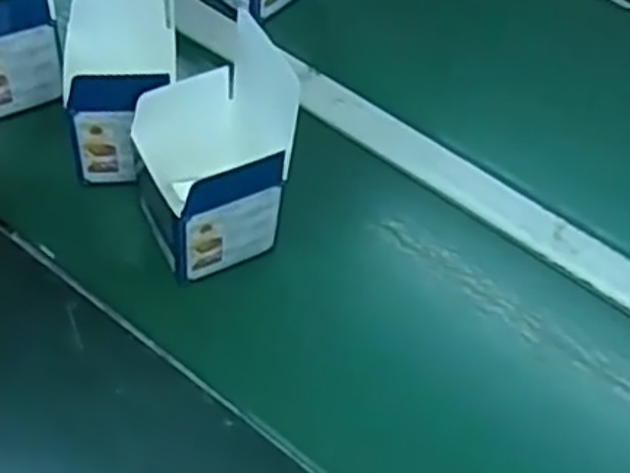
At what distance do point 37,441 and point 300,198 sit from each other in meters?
0.267

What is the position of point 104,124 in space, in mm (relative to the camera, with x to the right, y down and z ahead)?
(-153, -81, 621)

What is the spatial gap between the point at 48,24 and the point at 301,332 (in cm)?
30.3

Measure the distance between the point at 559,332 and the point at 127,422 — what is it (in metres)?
0.314

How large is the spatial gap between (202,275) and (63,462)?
0.163 m

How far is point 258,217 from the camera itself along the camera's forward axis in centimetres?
61.0

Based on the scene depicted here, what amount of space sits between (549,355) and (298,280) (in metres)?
0.188

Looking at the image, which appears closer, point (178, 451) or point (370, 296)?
point (178, 451)

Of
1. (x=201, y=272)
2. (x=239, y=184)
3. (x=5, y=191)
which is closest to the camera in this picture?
(x=239, y=184)

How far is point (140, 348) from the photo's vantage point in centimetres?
60.9

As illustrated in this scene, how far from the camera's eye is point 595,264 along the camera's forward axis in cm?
67.9

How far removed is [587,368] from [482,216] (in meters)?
0.137

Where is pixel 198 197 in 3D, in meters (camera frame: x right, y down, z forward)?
(-0.075, -0.025, 0.559)

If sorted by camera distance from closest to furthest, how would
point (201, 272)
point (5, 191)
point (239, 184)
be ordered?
1. point (239, 184)
2. point (201, 272)
3. point (5, 191)

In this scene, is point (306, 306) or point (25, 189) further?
point (25, 189)

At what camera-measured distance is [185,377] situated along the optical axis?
0.600 m

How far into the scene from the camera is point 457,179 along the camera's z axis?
70.4 cm

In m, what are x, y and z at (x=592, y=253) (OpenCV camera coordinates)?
(0.210, 0.013, 0.683)

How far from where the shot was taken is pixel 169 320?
0.634 meters

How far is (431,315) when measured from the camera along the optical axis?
0.661m

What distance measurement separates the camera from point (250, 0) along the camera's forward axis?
75.1 cm

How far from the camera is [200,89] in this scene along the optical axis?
60.0 centimetres

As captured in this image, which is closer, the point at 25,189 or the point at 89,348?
the point at 89,348
